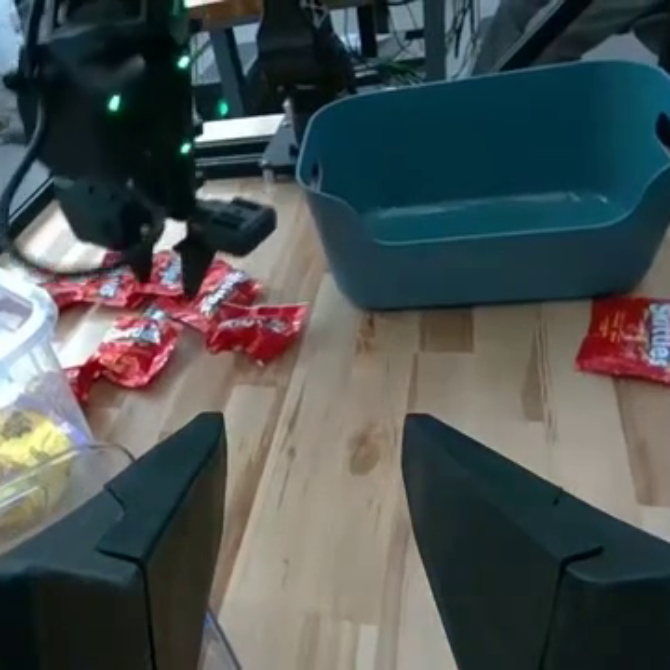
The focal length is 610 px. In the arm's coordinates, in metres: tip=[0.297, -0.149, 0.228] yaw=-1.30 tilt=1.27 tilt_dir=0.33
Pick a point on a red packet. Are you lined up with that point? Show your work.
Red packet: pixel (644, 337)
Spot straight below the gripper: below the picture
Error right in the picture ≈ 0.213 m
Error up in the picture ≈ 0.253 m
Picture right, in the arm's axes = (cos(yaw), sin(yaw)) = (cos(-1.30), sin(-1.30)) = (0.267, -0.964)
Picture up, in the arm's axes = (-sin(yaw), cos(yaw)) = (0.964, 0.267)
Move = error right × picture right + error up × picture up = 0.213 × (0.267, -0.964) + 0.253 × (0.964, 0.267) = (0.301, -0.138) m
Goal = tip + move = (0.297, -0.149) + (0.301, -0.138) = (0.598, -0.287) m
Length of the move = √(0.301² + (-0.138)²) = 0.331 m
Lined up (within 0.02 m)? 0.331 ≥ 0.02, so no
